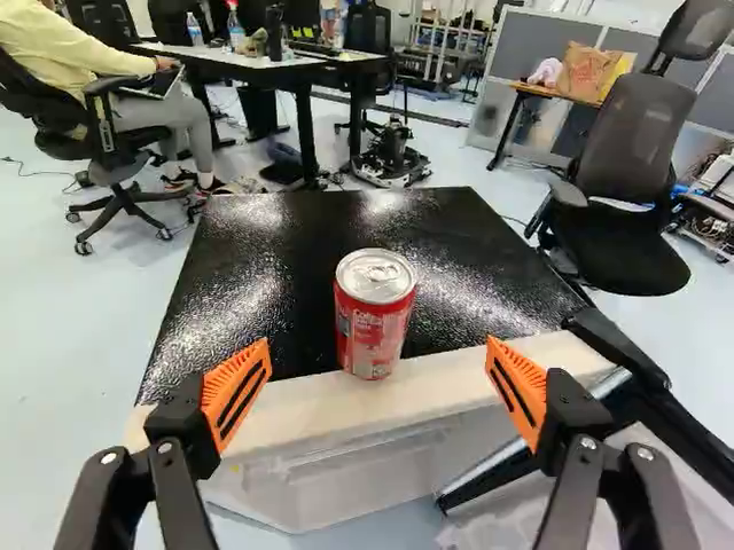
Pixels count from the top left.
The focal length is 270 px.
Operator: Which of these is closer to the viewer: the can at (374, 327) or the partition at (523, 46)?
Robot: The can.
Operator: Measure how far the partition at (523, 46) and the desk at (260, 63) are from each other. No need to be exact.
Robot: 8 ft.
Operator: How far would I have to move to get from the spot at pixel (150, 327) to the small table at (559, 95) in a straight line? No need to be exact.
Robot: 10 ft.
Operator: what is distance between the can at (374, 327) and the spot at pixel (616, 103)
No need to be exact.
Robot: 5 ft.
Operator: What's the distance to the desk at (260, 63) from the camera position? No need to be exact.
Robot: 5 ft.
